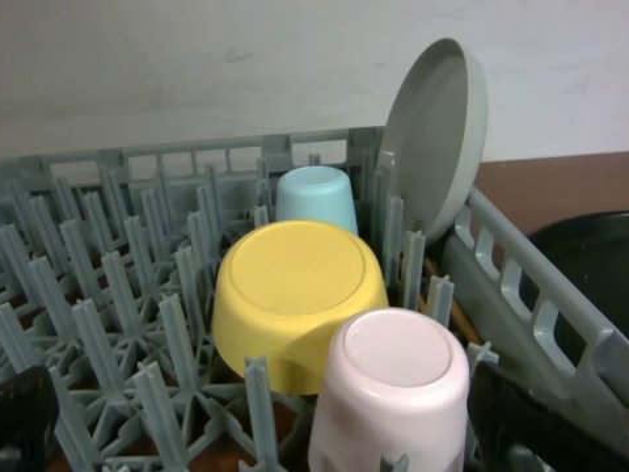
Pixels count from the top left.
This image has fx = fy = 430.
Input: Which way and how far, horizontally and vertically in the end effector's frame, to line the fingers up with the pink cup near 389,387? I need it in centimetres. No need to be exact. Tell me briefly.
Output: The gripper should go 5 cm right and 5 cm down.
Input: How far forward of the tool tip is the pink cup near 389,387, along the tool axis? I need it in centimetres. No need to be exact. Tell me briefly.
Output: Something like 5 cm.
